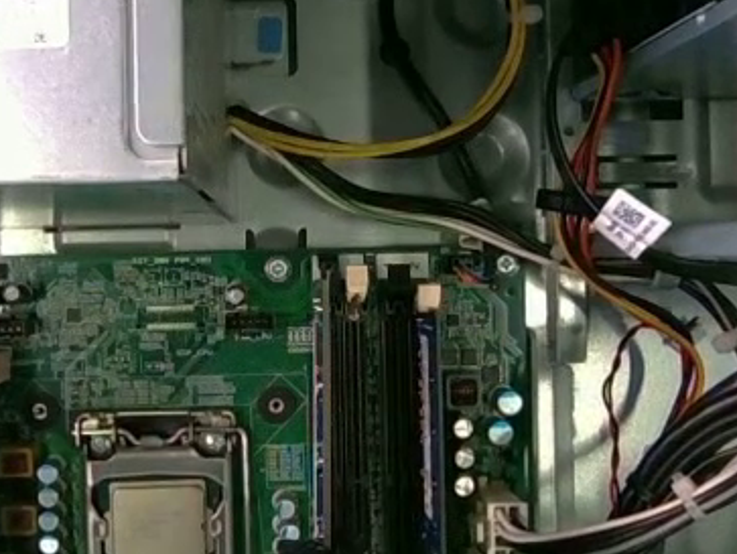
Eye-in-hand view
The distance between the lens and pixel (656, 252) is 0.192 meters.
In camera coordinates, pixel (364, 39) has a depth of 0.265 meters.
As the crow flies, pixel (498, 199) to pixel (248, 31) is 0.098 meters.
